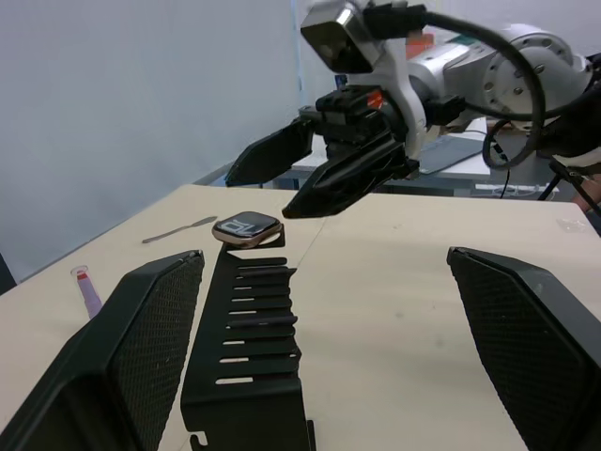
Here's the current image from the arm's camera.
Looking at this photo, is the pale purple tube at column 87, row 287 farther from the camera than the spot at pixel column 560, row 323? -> yes
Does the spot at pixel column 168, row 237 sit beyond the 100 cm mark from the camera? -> no
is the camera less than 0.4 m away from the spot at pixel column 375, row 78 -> yes
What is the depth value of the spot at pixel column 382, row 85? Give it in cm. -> 24.2 cm
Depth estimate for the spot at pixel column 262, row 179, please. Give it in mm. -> 263 mm
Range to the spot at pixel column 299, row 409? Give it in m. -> 0.157 m
